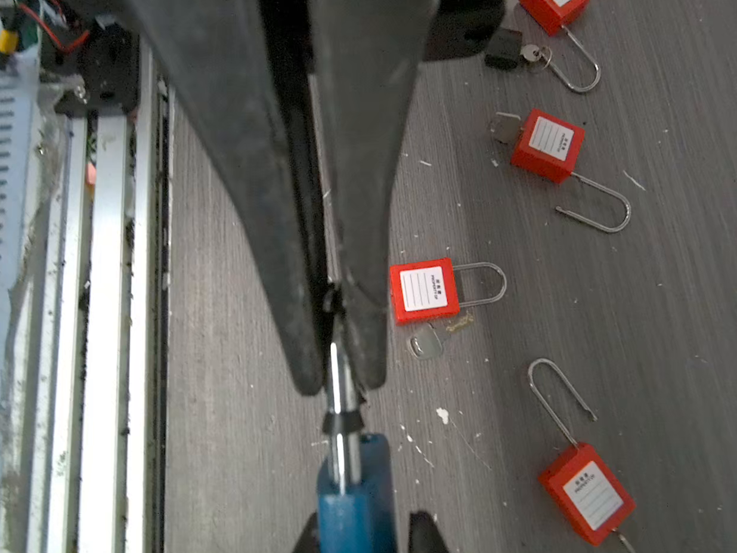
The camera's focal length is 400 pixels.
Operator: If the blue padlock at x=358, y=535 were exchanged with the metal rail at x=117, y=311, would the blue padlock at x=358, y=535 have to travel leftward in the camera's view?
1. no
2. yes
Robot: 2
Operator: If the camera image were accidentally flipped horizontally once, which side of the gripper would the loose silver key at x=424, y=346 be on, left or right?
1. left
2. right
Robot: 1
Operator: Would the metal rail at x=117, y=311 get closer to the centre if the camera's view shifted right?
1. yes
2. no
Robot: 2
